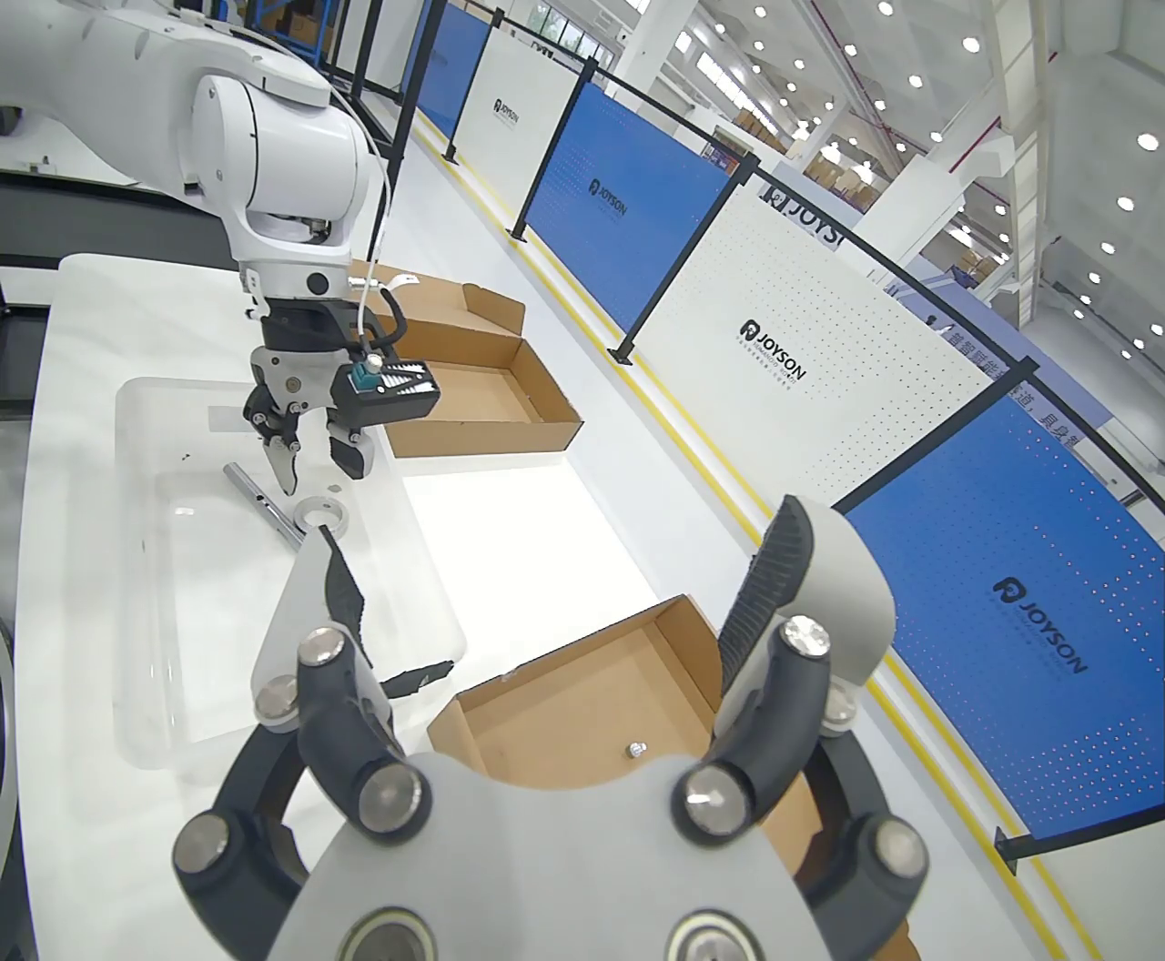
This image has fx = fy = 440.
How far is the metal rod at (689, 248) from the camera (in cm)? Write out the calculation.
Real size ≈ 114.4 cm
Endpoints: (617, 360), (751, 153)
Size in the image = √((751 − 617)² + (360 − 153)²) = 247 px
Distance = focal length × real size ÷ size in the image = 440 × 114.4 ÷ 247 = 203.8 cm
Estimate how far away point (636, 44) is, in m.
3.02
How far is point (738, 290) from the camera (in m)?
1.99
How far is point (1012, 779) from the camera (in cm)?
147.1
